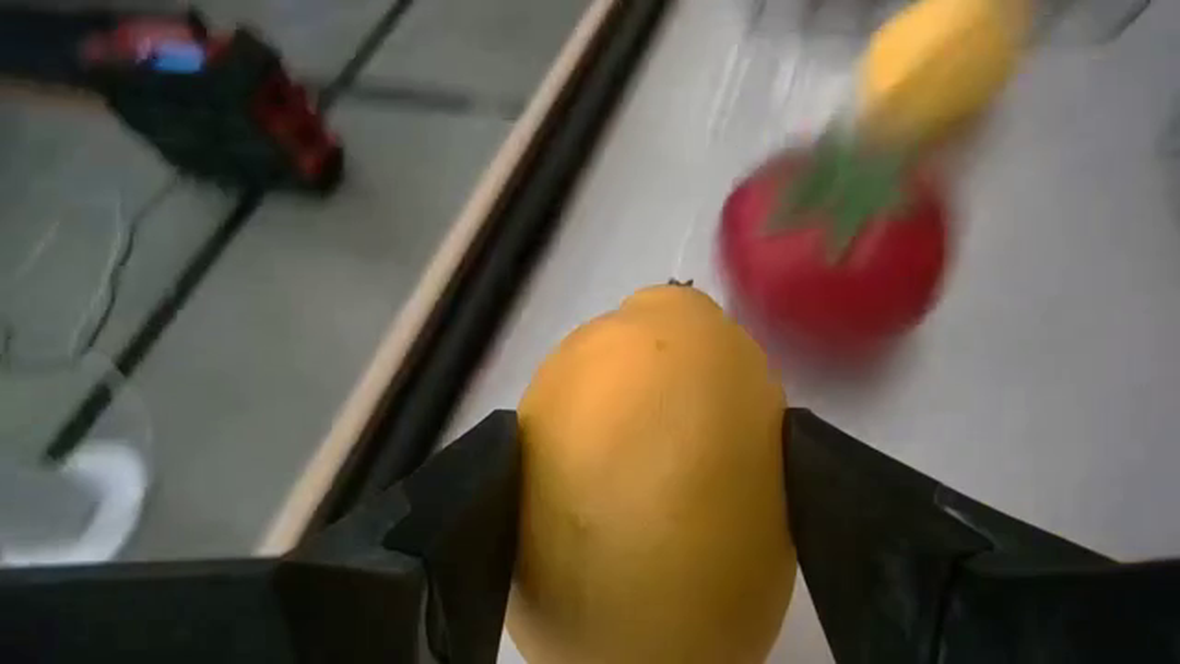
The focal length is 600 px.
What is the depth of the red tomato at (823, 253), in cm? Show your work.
Physical size ≈ 5.9 cm
Edge pixels: (720, 237), (942, 273)
Size in pixels = √((942 − 720)² + (273 − 237)²) = 225 px
Depth = focal length × physical size / size in pixels = 600 × 5.9 / 225 = 15.7 cm
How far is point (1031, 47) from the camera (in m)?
0.258
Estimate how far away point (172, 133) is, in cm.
147.6
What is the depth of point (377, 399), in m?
0.206
